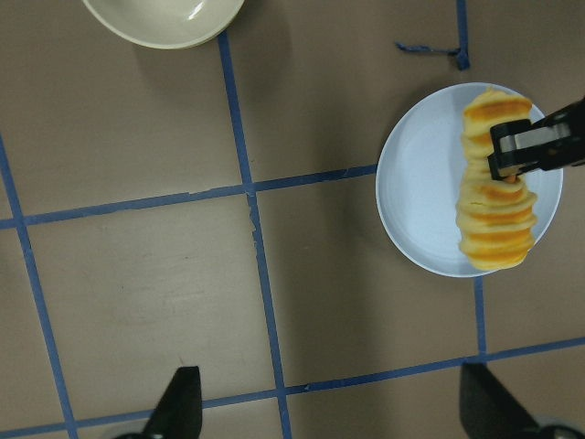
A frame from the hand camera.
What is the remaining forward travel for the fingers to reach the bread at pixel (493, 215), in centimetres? 20.3
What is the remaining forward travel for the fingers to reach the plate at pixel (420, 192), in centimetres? 30.7
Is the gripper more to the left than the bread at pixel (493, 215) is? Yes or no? Yes.
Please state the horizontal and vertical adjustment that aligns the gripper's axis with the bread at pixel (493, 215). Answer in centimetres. 15.2 to the right, 4.0 up
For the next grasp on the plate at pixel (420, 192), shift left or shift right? right
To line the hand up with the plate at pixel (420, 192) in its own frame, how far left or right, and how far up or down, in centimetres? 12.1 to the right, 5.4 up
